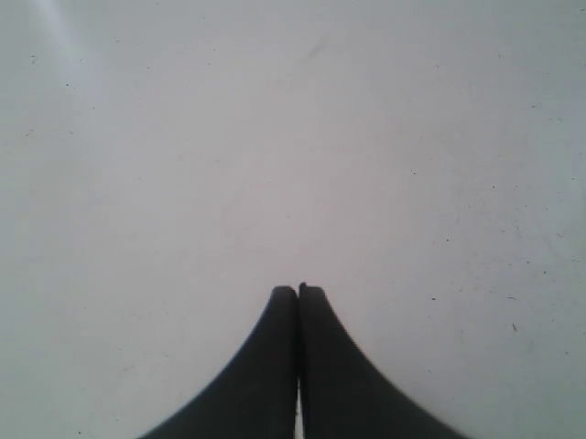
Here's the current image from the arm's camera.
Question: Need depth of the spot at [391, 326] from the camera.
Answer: 23.9 cm from the camera.

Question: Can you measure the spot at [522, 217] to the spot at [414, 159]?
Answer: approx 7.6 cm

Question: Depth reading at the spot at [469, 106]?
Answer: That's 34.5 cm.

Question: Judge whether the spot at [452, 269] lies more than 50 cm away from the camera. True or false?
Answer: False

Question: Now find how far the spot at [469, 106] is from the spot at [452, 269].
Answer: They're about 14.8 cm apart.

